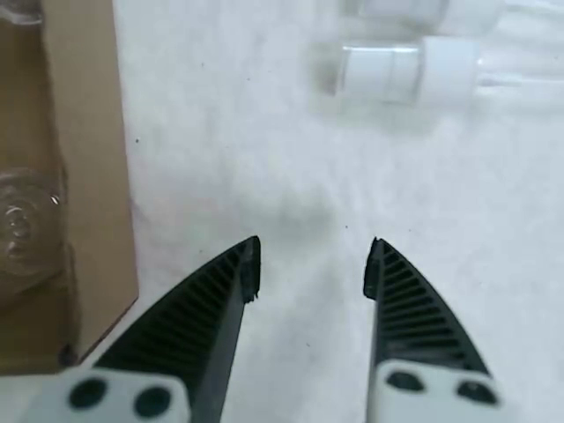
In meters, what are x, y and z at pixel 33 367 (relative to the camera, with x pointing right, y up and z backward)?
(-0.059, -0.036, -0.091)

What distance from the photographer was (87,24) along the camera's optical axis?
10.6 centimetres

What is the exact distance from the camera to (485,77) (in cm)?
13.7

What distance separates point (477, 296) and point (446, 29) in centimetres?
9.4

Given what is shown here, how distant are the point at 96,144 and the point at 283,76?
0.064 metres

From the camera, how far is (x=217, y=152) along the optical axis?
0.453ft

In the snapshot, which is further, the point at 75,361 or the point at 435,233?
the point at 435,233

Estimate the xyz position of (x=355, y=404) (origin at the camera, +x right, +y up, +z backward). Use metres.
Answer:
(0.024, -0.073, -0.151)

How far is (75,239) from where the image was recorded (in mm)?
92

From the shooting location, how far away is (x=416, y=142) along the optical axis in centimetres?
14.0

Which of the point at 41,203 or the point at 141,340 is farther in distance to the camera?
the point at 41,203

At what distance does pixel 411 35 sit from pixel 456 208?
0.202 ft

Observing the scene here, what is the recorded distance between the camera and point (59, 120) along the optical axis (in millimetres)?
87

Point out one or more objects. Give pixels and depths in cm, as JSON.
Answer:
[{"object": "box", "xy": [88, 175], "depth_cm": 10.1}]

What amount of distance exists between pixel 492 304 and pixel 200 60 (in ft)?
0.447

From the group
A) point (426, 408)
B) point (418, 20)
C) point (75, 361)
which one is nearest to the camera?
point (426, 408)

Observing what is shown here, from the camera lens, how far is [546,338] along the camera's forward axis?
15.0cm

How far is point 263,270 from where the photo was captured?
14.4 centimetres
